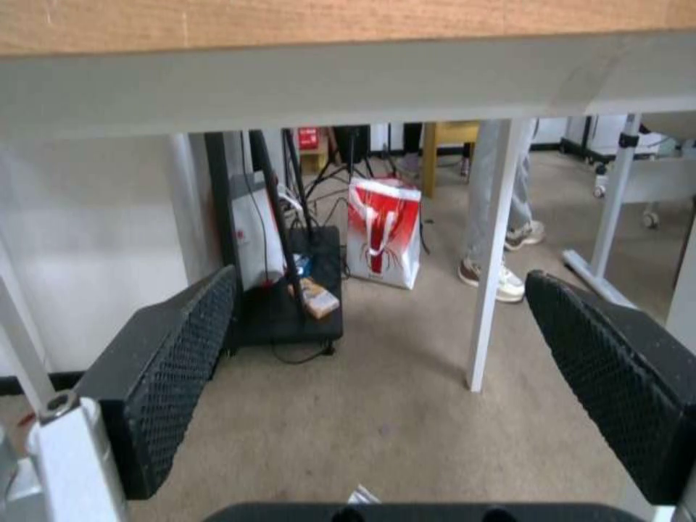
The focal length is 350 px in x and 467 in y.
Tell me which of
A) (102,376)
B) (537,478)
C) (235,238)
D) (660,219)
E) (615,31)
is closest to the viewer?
(102,376)

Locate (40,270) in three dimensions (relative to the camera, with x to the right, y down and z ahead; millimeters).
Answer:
(-797, 17, 903)

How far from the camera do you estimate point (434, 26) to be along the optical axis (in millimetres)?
164

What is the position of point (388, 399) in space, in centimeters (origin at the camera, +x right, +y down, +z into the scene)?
(11.5, 28.7, 98.1)

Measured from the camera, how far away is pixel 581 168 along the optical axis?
2.579 metres

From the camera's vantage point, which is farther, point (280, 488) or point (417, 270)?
point (417, 270)

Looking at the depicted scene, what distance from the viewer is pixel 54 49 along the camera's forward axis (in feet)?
0.537

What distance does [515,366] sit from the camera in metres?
1.065

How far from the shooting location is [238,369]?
1.082m

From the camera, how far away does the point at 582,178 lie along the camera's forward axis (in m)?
2.410

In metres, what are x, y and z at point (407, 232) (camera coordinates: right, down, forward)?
(0.223, -0.083, 1.309)

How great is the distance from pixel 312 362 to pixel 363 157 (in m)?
1.994

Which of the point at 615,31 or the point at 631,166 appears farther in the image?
the point at 631,166

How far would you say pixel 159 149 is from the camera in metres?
0.823

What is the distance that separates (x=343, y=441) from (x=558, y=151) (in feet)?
9.686

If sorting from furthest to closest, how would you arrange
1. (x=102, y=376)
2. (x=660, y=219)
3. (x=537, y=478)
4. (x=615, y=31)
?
(x=660, y=219) > (x=537, y=478) > (x=615, y=31) > (x=102, y=376)

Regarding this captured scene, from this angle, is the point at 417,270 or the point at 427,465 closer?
the point at 427,465

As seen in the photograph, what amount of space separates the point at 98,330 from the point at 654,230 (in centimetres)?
241.5

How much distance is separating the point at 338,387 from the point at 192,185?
0.595 meters

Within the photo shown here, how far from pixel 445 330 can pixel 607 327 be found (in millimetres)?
1165

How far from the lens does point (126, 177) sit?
0.838 metres

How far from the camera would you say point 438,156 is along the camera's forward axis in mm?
2858

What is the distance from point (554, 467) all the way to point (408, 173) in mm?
1915
